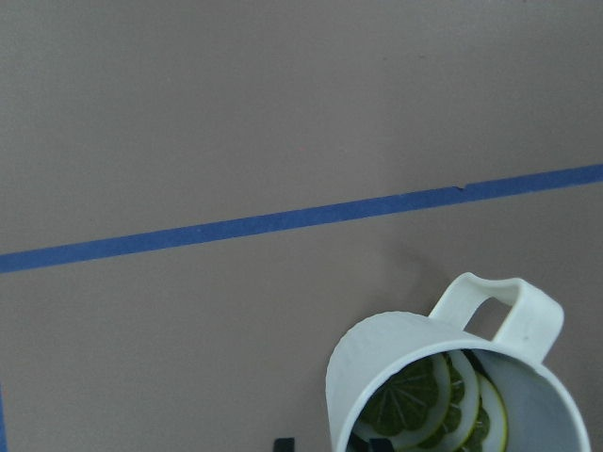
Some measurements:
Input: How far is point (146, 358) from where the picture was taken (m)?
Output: About 0.236 metres
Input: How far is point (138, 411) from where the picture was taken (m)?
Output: About 0.235 metres
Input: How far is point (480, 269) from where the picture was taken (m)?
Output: About 0.241 metres
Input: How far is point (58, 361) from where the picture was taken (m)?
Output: About 0.235 metres
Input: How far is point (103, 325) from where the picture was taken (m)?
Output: About 0.237 metres
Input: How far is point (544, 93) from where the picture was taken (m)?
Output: About 0.246 metres
